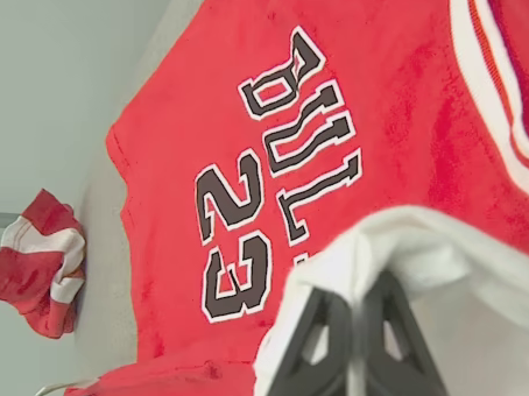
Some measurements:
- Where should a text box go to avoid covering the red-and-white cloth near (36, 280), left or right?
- Right.
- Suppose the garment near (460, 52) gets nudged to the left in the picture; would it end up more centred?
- Yes.
